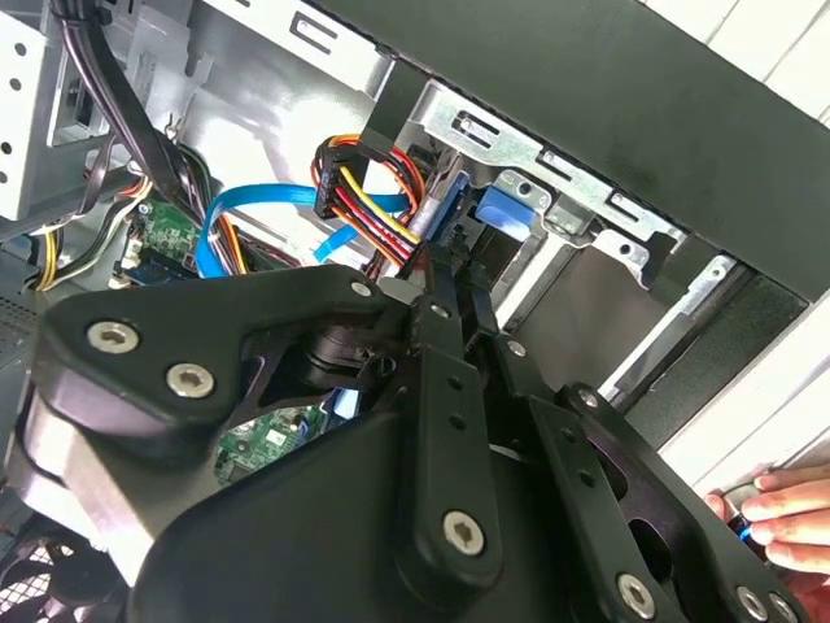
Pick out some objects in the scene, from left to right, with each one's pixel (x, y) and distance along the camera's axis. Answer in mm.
1. black computer fan: [84, 584], 330 mm
2. black cable bundle: [103, 77], 176 mm
3. green circuit board: [169, 231], 323 mm
4. blue flat cable: [209, 265], 143 mm
5. green circuit board: [245, 449], 399 mm
6. blue flat cable: [344, 235], 259 mm
7. multicolored power cable: [389, 235], 164 mm
8. blue plastic latch: [496, 208], 151 mm

